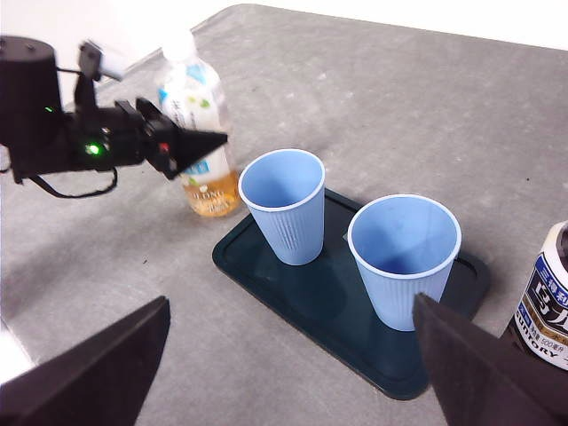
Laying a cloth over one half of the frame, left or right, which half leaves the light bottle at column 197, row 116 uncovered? right
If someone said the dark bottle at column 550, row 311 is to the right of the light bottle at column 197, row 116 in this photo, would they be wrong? no
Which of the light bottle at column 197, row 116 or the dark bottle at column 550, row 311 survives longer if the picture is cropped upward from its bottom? the light bottle
